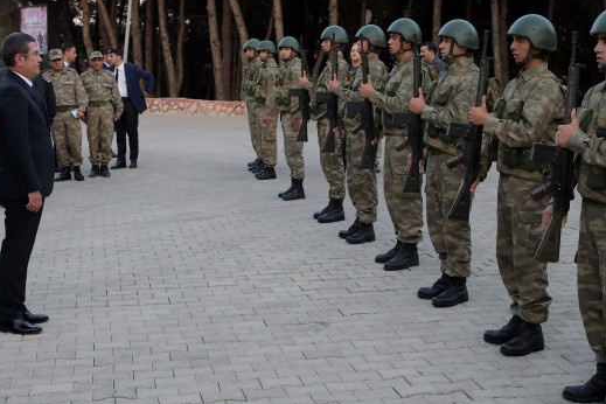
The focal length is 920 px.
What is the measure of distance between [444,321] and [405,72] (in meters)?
2.32

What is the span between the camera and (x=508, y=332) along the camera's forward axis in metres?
5.68

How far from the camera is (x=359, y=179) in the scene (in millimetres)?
8768

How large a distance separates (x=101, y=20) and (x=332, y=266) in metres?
27.2

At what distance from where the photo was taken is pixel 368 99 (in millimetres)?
8121

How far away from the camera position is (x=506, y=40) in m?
26.0

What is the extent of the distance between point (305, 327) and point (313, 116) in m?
5.29

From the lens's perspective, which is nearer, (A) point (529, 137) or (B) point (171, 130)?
(A) point (529, 137)

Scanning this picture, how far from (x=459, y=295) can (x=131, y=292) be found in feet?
8.16

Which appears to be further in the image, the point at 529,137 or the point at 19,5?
the point at 19,5

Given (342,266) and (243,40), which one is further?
(243,40)

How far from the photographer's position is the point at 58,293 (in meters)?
7.12

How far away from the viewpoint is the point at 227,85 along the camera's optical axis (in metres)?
29.3

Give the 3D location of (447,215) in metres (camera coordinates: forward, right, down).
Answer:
(6.45, 1.01, 0.09)

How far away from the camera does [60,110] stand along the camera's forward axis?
1306cm

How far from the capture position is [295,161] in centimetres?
1178

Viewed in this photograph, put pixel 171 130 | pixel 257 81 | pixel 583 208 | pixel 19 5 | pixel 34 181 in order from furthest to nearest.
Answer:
pixel 19 5 → pixel 171 130 → pixel 257 81 → pixel 34 181 → pixel 583 208

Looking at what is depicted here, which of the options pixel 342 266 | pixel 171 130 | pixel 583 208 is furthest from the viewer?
pixel 171 130

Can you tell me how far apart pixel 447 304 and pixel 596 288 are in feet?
6.50

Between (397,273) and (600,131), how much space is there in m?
3.27

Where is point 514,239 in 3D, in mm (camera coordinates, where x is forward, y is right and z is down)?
(5472, 1254, 223)

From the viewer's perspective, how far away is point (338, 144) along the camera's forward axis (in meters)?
10.1

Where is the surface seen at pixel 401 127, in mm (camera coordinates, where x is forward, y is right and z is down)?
(7522, 806, -610)
